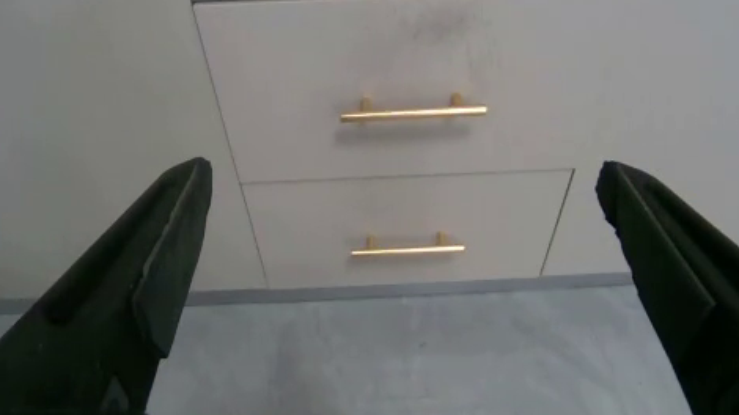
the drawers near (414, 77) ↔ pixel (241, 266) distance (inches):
15.9
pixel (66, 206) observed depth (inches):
26.1
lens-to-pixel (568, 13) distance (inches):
20.4
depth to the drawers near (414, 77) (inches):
21.9
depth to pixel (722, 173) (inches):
28.4
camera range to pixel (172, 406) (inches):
29.1
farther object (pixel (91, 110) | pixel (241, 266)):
pixel (241, 266)
